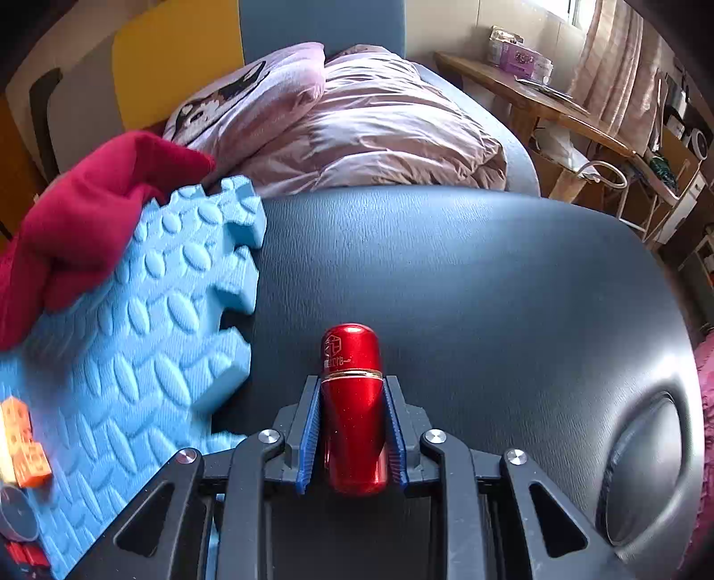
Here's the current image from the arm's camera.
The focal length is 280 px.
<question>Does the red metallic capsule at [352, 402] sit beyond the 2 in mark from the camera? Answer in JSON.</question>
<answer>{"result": true}</answer>
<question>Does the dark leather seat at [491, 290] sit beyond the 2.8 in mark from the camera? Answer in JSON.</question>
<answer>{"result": true}</answer>
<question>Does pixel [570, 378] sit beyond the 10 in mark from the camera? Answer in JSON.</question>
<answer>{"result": false}</answer>
